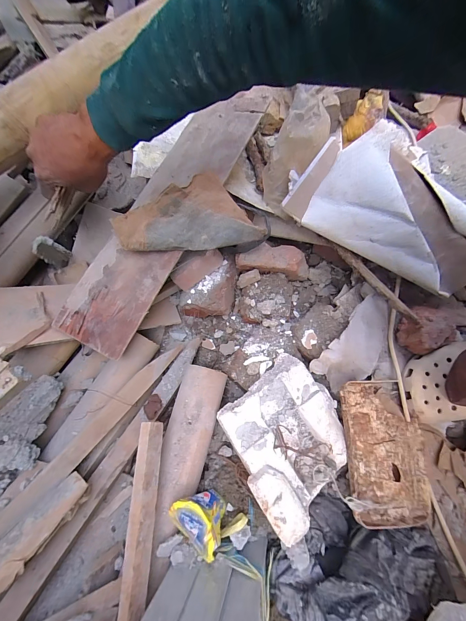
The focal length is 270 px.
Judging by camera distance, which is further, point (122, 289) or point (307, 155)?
point (307, 155)

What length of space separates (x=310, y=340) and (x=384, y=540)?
0.287 metres

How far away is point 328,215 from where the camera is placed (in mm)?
457

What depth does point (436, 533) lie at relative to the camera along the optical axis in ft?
1.286

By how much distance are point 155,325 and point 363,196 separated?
16.53 inches

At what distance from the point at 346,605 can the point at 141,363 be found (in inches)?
16.12

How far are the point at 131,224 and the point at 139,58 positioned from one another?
197mm

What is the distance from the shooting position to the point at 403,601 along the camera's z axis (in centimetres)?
32.6

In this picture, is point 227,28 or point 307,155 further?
point 307,155

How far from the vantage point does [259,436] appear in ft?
1.232

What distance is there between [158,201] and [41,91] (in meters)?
0.220

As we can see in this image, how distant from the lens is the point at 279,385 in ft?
1.334

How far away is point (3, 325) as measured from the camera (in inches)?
15.93

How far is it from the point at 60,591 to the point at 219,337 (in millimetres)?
425

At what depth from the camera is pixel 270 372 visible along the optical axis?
43.3 cm

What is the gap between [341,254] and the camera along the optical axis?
48.3 cm

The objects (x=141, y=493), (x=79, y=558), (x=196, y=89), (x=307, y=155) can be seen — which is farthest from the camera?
(x=307, y=155)

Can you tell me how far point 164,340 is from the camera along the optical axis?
1.748 feet

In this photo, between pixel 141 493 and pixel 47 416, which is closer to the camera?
pixel 141 493

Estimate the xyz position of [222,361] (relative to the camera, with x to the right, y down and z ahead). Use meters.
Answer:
(-0.020, 0.095, 0.503)

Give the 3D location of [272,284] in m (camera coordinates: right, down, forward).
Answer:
(0.074, -0.049, 0.503)

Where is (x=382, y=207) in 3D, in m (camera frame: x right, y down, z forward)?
(0.237, -0.163, 0.426)

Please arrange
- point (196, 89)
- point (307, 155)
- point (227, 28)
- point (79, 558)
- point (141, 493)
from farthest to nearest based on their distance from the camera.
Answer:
point (307, 155)
point (79, 558)
point (141, 493)
point (196, 89)
point (227, 28)
